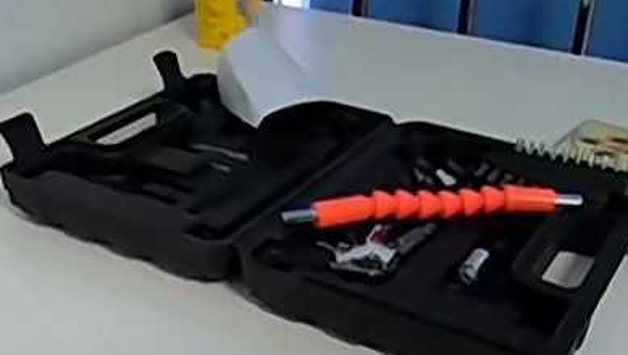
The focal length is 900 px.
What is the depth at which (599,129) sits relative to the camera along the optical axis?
2.109 ft

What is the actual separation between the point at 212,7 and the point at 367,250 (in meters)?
0.415

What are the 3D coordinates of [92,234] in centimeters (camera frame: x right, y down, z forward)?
(-12.6, 3.3, 51.0)

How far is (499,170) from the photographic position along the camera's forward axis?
549 mm

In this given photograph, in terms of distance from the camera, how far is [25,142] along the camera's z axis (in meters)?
0.550

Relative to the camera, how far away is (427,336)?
1.348ft

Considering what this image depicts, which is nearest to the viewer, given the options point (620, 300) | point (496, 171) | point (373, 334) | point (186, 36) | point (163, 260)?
point (373, 334)

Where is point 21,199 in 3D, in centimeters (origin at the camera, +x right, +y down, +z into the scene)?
(-17.4, 1.3, 52.9)

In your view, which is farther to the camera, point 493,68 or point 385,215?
point 493,68

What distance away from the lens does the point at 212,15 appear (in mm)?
824

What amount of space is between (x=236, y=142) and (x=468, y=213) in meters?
0.175

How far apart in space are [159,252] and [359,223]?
0.111m

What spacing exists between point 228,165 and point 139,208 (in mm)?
98

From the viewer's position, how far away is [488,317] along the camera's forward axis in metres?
0.444

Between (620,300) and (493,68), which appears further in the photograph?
(493,68)

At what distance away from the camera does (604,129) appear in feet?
2.110

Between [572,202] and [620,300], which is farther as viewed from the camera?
[620,300]

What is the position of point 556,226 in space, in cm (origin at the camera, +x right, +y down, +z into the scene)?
(13.8, 2.8, 52.1)

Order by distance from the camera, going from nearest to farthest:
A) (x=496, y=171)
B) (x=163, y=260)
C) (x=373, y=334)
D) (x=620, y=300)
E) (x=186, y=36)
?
(x=373, y=334)
(x=163, y=260)
(x=496, y=171)
(x=620, y=300)
(x=186, y=36)

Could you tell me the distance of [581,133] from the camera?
640 millimetres

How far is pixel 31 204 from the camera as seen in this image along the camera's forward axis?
0.528 m

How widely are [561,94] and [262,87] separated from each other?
408 mm
